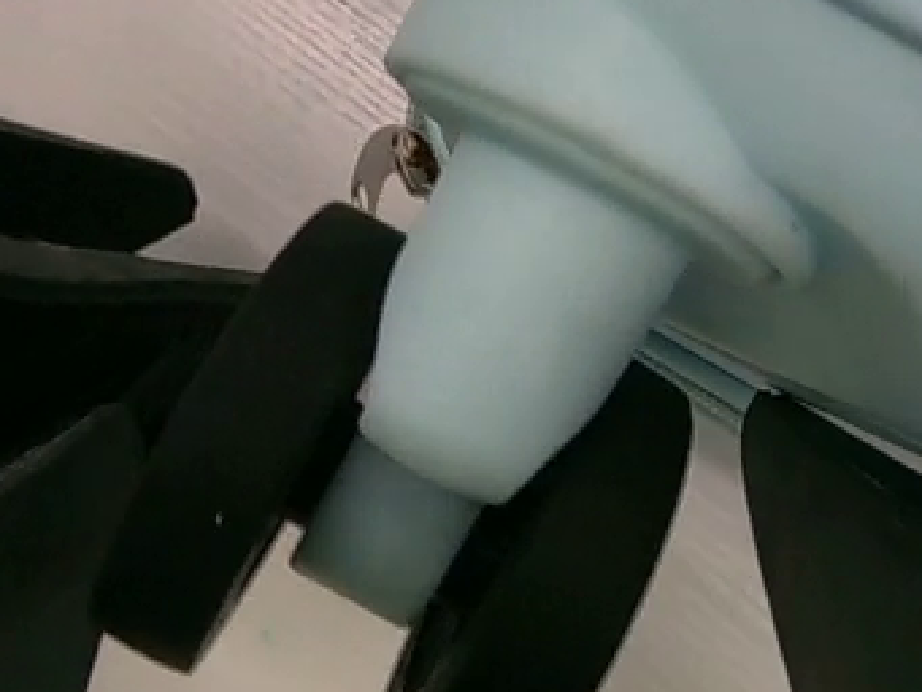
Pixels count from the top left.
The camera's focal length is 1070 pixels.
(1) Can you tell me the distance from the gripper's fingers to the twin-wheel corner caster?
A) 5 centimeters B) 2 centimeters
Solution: A)
